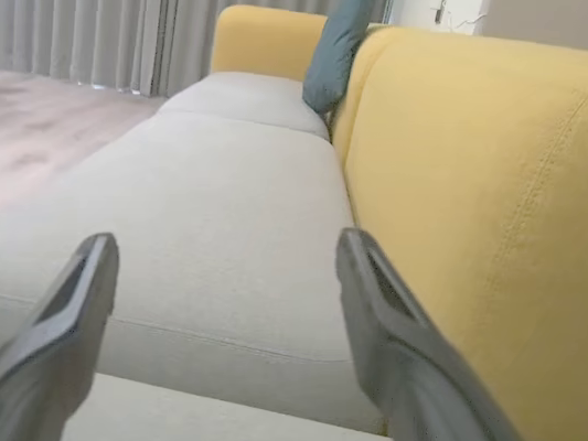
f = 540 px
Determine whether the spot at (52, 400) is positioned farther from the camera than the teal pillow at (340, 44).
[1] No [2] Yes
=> [1]
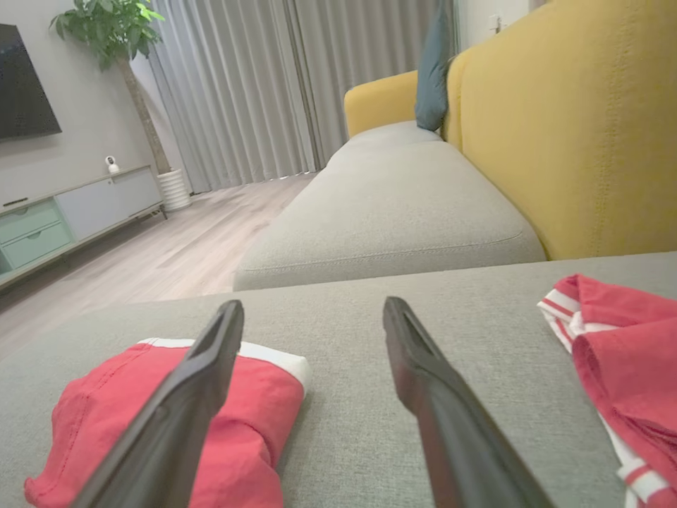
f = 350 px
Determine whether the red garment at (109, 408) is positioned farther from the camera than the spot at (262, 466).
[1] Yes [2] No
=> [1]
